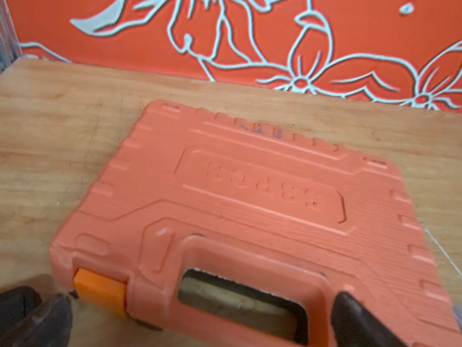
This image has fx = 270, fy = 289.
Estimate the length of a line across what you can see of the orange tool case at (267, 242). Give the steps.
Physical span ≈ 25.8 cm
Opposite edges: (95, 182), (451, 307)
Apparent span = √((451 - 95)² + (307 - 182)²) = 377 px
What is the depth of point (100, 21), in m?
0.397
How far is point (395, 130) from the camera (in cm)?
40.8
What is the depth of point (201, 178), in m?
0.219
